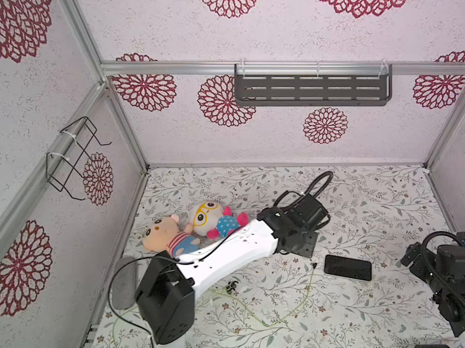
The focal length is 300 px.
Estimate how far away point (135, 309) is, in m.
0.87
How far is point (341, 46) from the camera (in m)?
0.92
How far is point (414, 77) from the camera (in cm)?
99.8
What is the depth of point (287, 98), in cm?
94.6
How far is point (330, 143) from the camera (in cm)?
120.2
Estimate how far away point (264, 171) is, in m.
1.23
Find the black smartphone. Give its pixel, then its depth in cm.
(331, 263), 96.6 cm
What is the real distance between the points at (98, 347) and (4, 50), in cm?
73.5
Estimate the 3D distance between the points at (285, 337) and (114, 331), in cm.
47.1
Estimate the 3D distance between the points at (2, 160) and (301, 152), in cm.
92.2
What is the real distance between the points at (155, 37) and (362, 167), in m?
0.86
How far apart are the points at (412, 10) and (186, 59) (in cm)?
66.9
